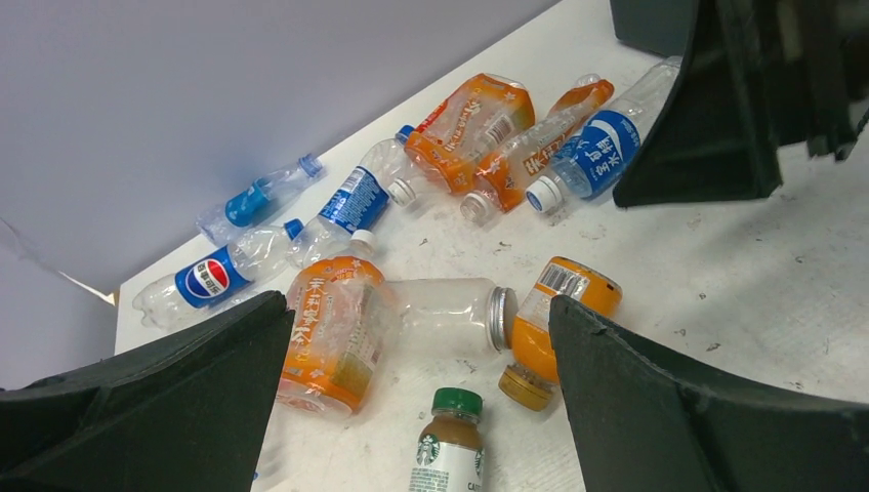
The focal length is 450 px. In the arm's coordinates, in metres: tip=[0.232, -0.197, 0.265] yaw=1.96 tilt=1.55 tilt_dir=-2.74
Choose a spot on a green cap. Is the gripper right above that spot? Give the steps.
Green cap: pixel (454, 399)
Where the gripper would land: (541, 467)
Error right in the image ≈ -0.054 m
Error up in the image ≈ 0.044 m
Image right, in the arm's axes = (cos(yaw), sin(yaw)) = (cos(1.96), sin(1.96)) = (-0.379, 0.925)
Image up, in the arm's axes = (-sin(yaw), cos(yaw)) = (-0.925, -0.379)
Move = error right × image right + error up × image up = -0.054 × (-0.379, 0.925) + 0.044 × (-0.925, -0.379) = (-0.020, -0.067) m
Target = tip + move = (0.232, -0.197) + (-0.020, -0.067) = (0.212, -0.264) m
Length of the move = √((-0.020)² + (-0.067)²) = 0.070 m
Lined up (within 0.02 m)? 0.070 ≥ 0.02, so no
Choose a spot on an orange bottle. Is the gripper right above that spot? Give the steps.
Orange bottle: pixel (484, 115)
Where the gripper would land: (541, 467)
Error right in the image ≈ -0.005 m
Error up in the image ≈ 0.356 m
Image right, in the arm's axes = (cos(yaw), sin(yaw)) = (cos(1.96), sin(1.96)) = (-0.379, 0.925)
Image up, in the arm's axes = (-sin(yaw), cos(yaw)) = (-0.925, -0.379)
Move = error right × image right + error up × image up = -0.005 × (-0.379, 0.925) + 0.356 × (-0.925, -0.379) = (-0.327, -0.140) m
Target = tip + move = (0.232, -0.197) + (-0.327, -0.140) = (-0.095, -0.337) m
Length of the move = √((-0.327)² + (-0.140)²) = 0.356 m
Lined up (within 0.02 m)? 0.356 ≥ 0.02, so no
